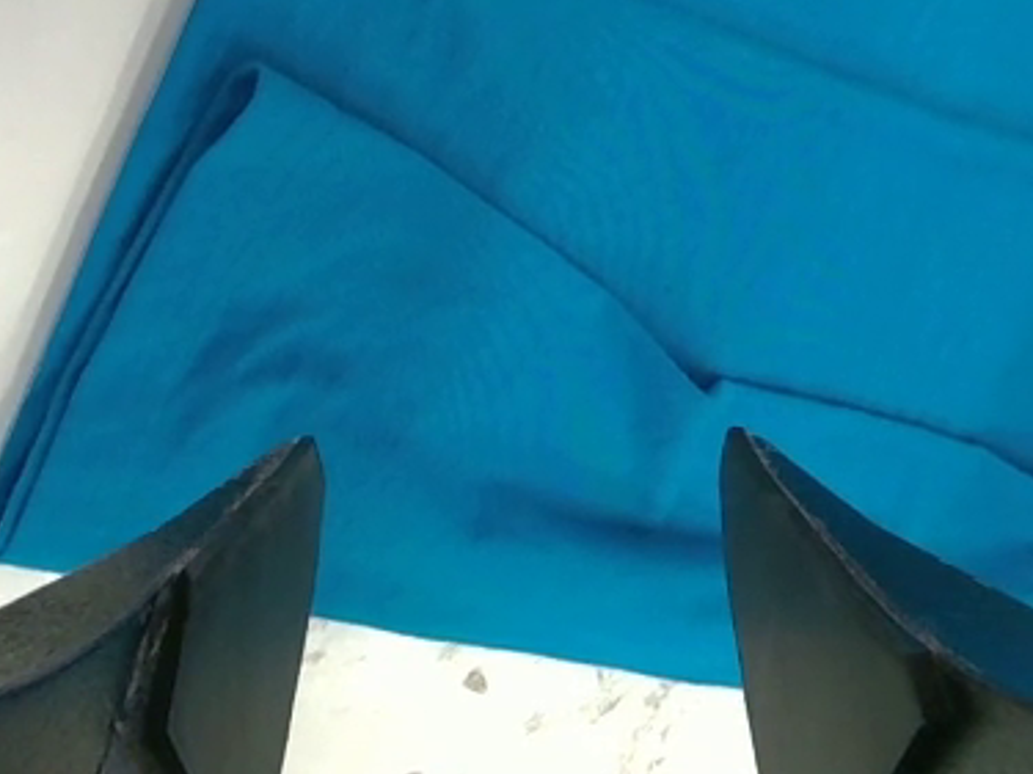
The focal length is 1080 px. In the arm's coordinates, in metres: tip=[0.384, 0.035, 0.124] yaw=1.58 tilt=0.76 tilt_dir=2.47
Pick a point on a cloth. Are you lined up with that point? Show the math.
Cloth: pixel (808, 59)
Spot straight below the gripper: (265, 280)
Gap right in the image: about 0.161 m
Gap up in the image: about 0.041 m
Image right, in the arm's axes = (cos(yaw), sin(yaw)) = (cos(1.58), sin(1.58)) = (-0.009, 1.000)
Image up, in the arm's axes = (-sin(yaw), cos(yaw)) = (-1.000, -0.009)
Move = gap right * image right + gap up * image up = 0.161 * (-0.009, 1.000) + 0.041 * (-1.000, -0.009) = (-0.042, 0.161) m
Goal = tip + move = (0.384, 0.035) + (-0.042, 0.161) = (0.342, 0.196) m
Distance to move = sqrt((-0.042)^2 + 0.161^2) = 0.166 m
Lined up (within 0.02 m)? 0.166 >= 0.02, so no
